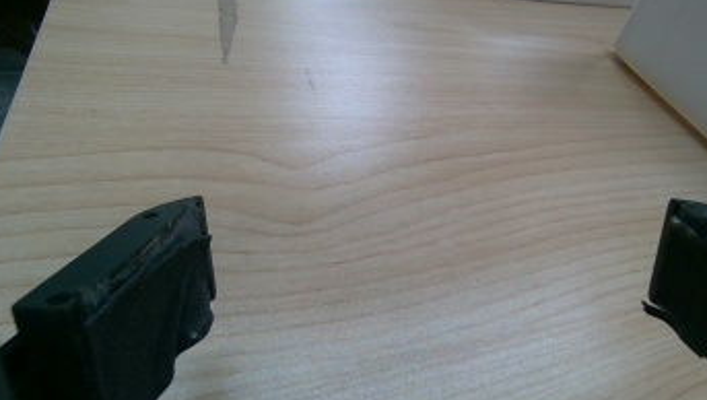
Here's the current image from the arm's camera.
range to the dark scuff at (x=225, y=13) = 220 mm
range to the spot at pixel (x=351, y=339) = 118 mm
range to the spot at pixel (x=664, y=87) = 236 mm
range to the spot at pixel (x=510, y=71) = 232 mm
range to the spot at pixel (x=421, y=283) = 133 mm
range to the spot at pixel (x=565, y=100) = 223 mm
